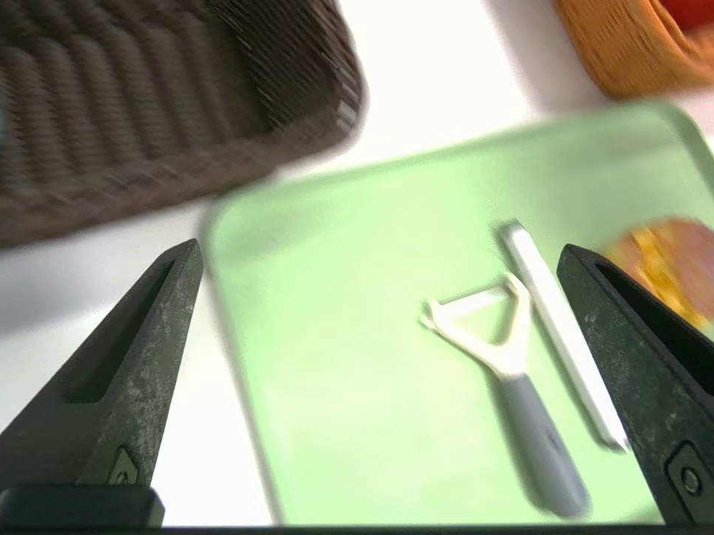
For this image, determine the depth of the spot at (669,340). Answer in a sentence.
The camera is 9.0 centimetres from the spot at (669,340).
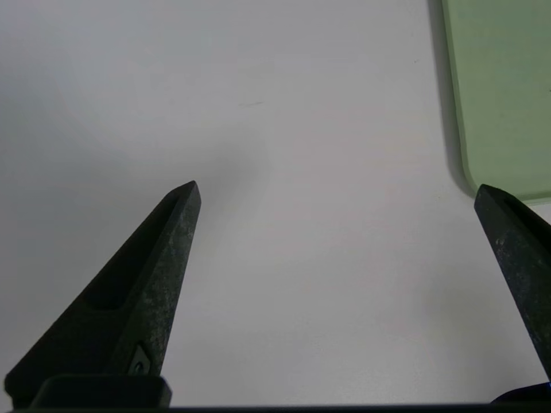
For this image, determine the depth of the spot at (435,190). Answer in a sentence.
The camera is 26.5 centimetres from the spot at (435,190).
